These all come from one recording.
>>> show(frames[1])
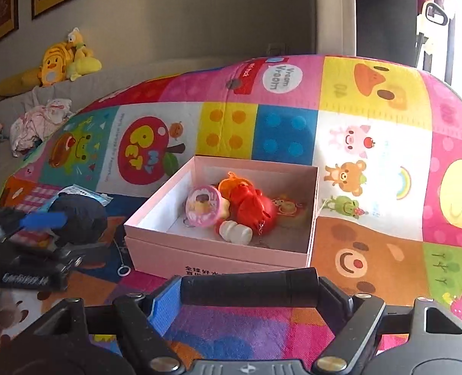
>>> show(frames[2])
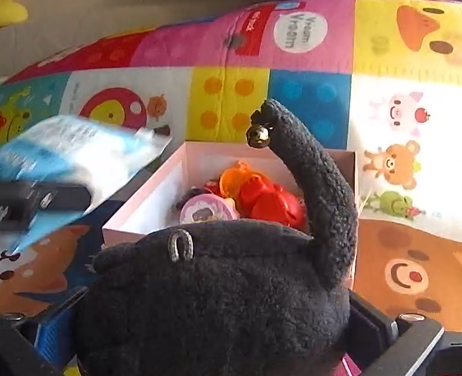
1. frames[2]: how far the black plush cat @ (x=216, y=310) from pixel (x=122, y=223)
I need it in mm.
279 mm.
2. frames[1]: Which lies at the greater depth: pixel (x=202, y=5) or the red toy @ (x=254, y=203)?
Pixel (x=202, y=5).
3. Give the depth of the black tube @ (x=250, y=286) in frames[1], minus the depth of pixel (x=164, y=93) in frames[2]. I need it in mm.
-423 mm.
